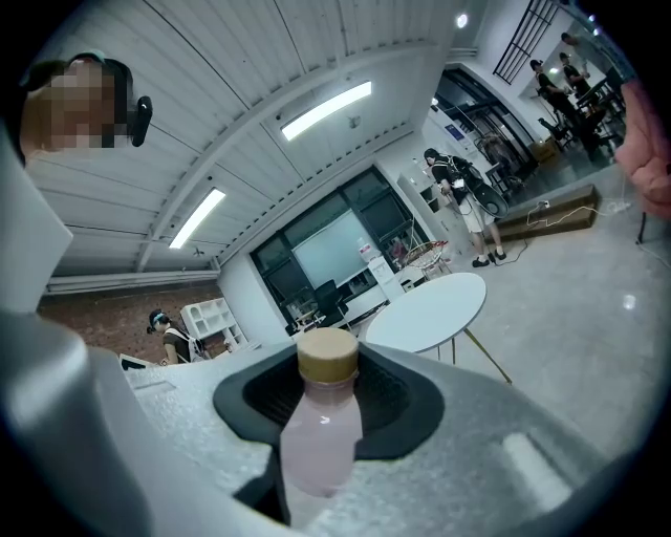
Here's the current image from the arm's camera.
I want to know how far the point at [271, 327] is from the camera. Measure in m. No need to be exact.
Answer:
The point at [271, 327] sits about 3.3 metres away.
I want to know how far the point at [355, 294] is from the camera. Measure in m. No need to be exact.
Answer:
The point at [355, 294] sits about 3.3 metres away.
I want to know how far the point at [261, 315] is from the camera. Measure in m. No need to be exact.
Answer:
The point at [261, 315] sits about 3.4 metres away.
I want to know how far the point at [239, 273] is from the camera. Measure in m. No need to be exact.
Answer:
The point at [239, 273] sits about 3.4 metres away.
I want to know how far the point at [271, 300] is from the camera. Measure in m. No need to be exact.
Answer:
The point at [271, 300] sits about 3.5 metres away.
